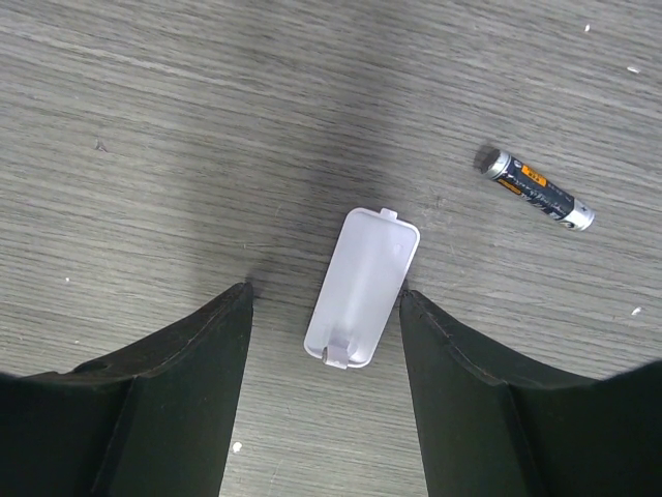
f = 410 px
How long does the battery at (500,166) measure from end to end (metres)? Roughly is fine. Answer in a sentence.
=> In real life, the battery at (500,166) is about 0.04 metres long.
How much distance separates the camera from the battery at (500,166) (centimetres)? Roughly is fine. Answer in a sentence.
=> The range from the camera to the battery at (500,166) is 13 centimetres.
